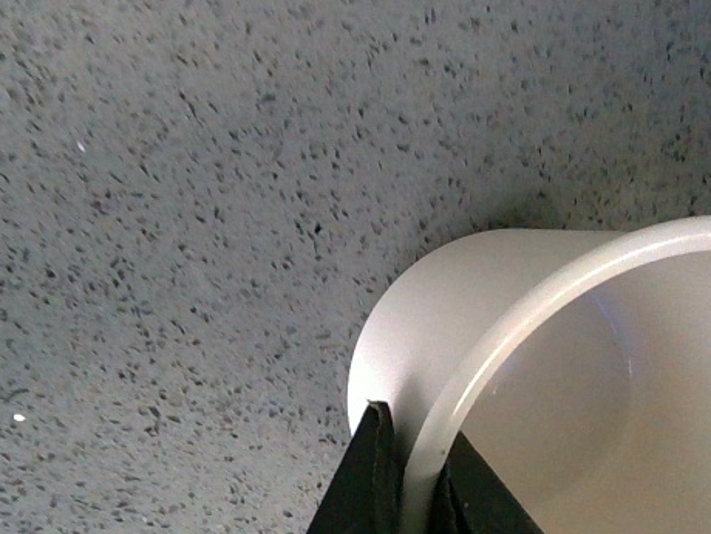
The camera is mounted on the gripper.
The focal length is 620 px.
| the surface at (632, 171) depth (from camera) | 17.5 cm. |
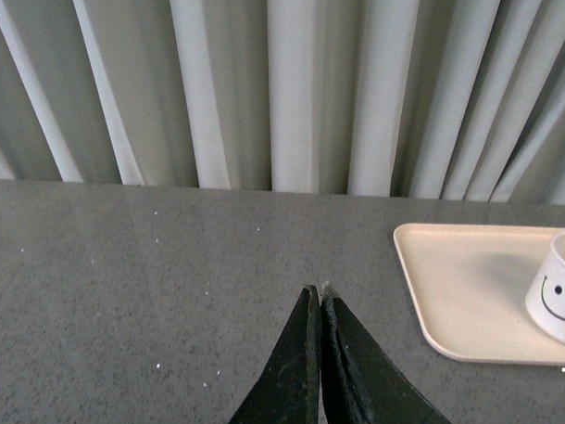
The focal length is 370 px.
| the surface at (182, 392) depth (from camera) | 31.8 cm. |
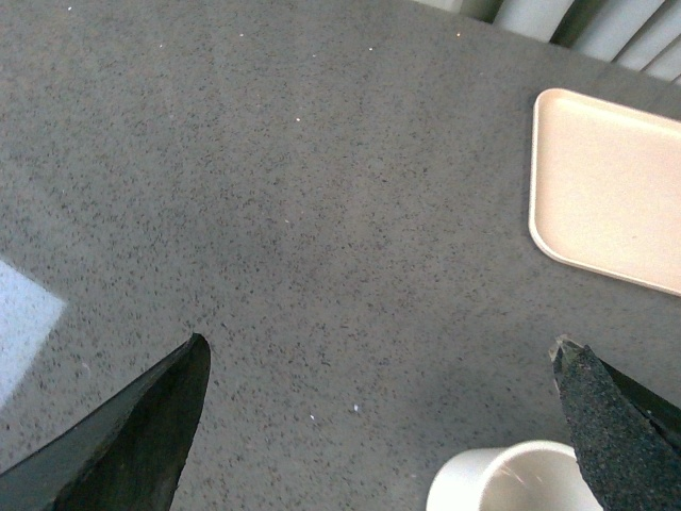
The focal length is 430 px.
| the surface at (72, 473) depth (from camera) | 6.0 cm. |
